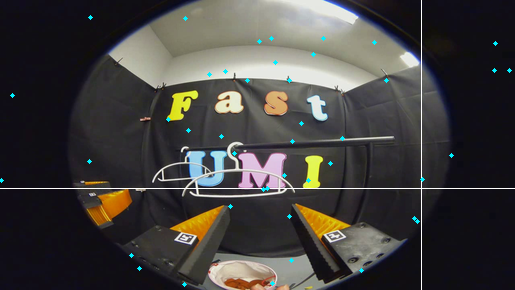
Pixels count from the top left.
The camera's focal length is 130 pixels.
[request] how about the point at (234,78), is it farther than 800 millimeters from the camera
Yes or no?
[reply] yes
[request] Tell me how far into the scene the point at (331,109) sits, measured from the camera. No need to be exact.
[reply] 1064 millimeters
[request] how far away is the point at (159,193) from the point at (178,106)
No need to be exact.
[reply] 892 millimeters
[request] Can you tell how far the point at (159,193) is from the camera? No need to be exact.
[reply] 797 millimeters
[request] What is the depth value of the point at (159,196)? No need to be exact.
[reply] 796 millimeters
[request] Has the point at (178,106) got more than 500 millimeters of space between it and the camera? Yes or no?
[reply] yes
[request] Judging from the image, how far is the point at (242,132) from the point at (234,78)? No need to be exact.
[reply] 622 millimeters
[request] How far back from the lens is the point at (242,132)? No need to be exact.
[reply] 950 millimeters
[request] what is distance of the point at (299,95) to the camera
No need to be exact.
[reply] 1061 millimeters
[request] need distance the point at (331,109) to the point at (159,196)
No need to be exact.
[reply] 1838 millimeters
